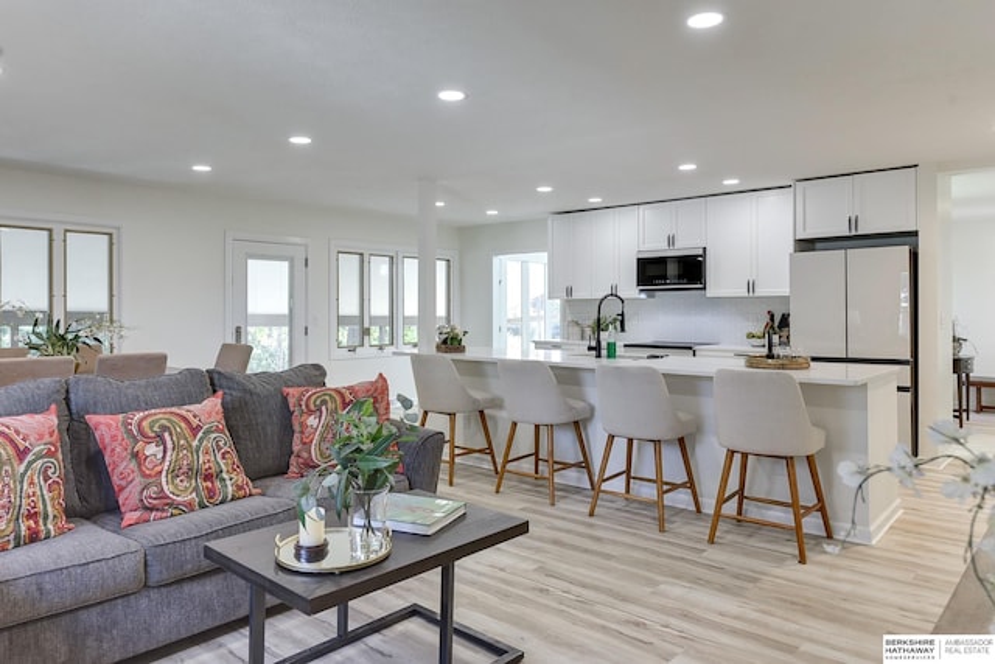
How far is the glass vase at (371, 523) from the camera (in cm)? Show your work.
Edge pixels: (369, 490), (368, 559)
Physical span ≈ 20.1 cm
Apparent span = √((369 - 368)² + (559 - 490)²) = 69 px
Focal length ≈ 680 px
Depth = focal length · physical span / apparent span = 680 · 20.1 / 69 = 198.1 cm
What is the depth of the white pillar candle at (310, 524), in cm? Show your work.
Edge pixels: (312, 507), (312, 547)
Physical span ≈ 11.1 cm
Apparent span = 547 - 507 = 40 px
Depth = focal length · physical span / apparent span = 680 · 11.1 / 40 = 188.7 cm
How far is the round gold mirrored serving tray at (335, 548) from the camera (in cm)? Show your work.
Edge pixels: (273, 550), (390, 550)
Physical span ≈ 32.5 cm
Apparent span = 390 - 273 = 117 px
Depth = focal length · physical span / apparent span = 680 · 32.5 / 117 = 188.9 cm
